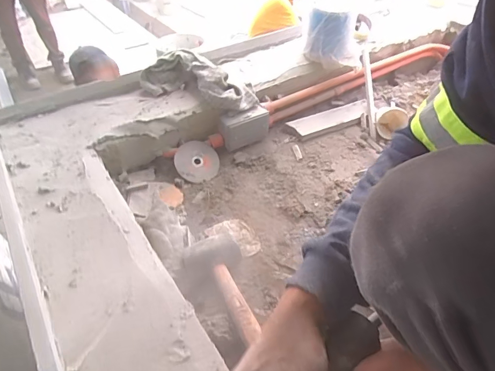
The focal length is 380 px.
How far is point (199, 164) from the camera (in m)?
0.863
